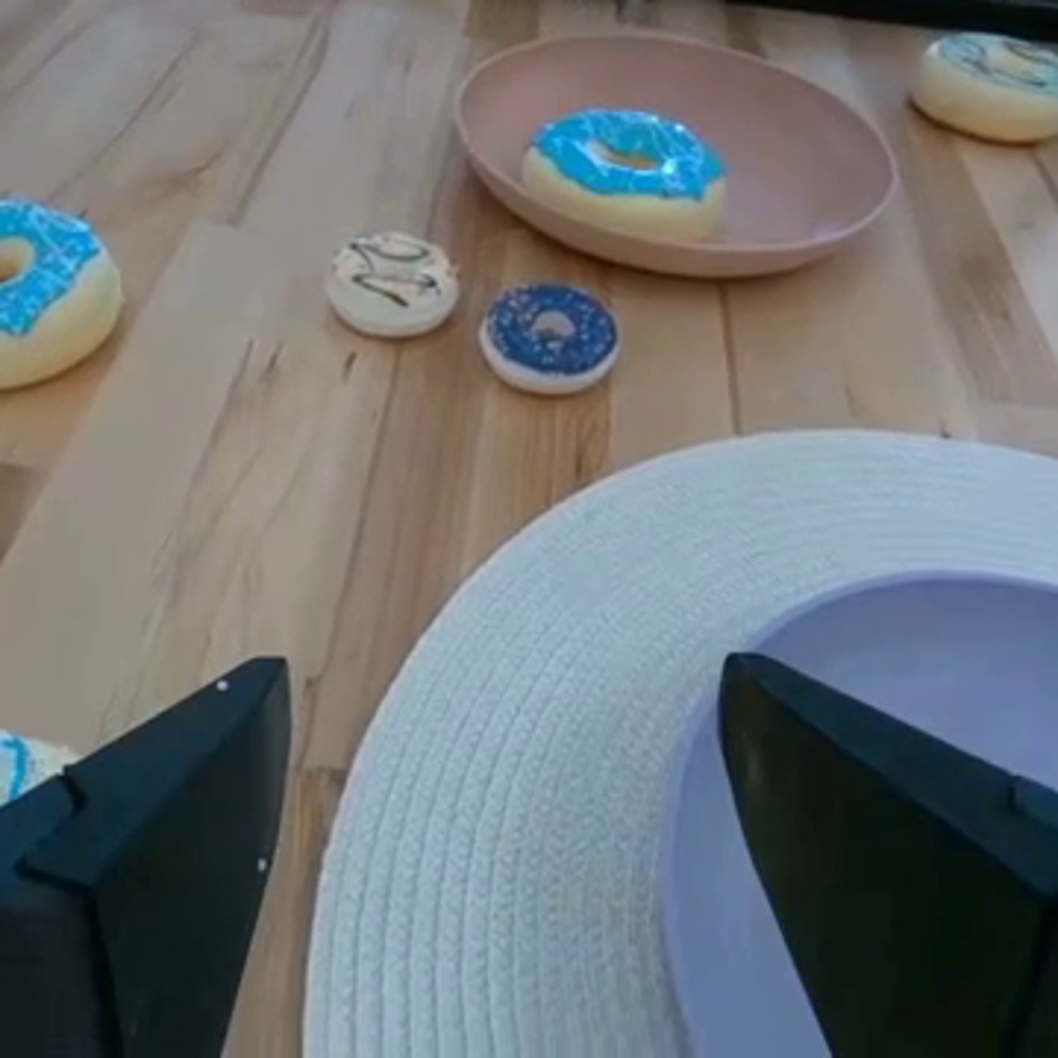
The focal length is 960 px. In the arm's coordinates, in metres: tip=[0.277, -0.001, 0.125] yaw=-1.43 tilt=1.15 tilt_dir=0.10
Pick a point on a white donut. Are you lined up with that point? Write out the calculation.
White donut: at (392, 268)
Spot straight below the gripper: below the image
Gap right in the image ≈ -0.018 m
Gap up in the image ≈ 0.254 m
Image right, in the arm's axes = (cos(yaw), sin(yaw)) = (cos(-1.43), sin(-1.43)) = (0.140, -0.990)
Image up, in the arm's axes = (-sin(yaw), cos(yaw)) = (0.990, 0.140)
Move = gap right × image right + gap up × image up = -0.018 × (0.140, -0.990) + 0.254 × (0.990, 0.140) = (0.249, 0.053) m
Goal = tip + move = (0.277, -0.001) + (0.249, 0.053) = (0.526, 0.052) m
Distance to move = √(0.249² + 0.053²) = 0.255 m
Lined up (within 0.02 m)? 0.255 ≥ 0.02, so no
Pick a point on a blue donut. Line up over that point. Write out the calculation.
Blue donut: at (633, 133)
Spot straight below the gripper: below the image
Gap right in the image ≈ 0.076 m
Gap up in the image ≈ 0.327 m
Image right, in the arm's axes = (cos(yaw), sin(yaw)) = (cos(-1.43), sin(-1.43)) = (0.140, -0.990)
Image up, in the arm's axes = (-sin(yaw), cos(yaw)) = (0.990, 0.140)
Move = gap right × image right + gap up × image up = 0.076 × (0.140, -0.990) + 0.327 × (0.990, 0.140) = (0.334, -0.029) m
Goal = tip + move = (0.277, -0.001) + (0.334, -0.029) = (0.611, -0.030) m
Distance to move = √(0.334² + (-0.029)²) = 0.335 m
Already lined up (within 0.02 m)? 0.335 ≥ 0.02, so no
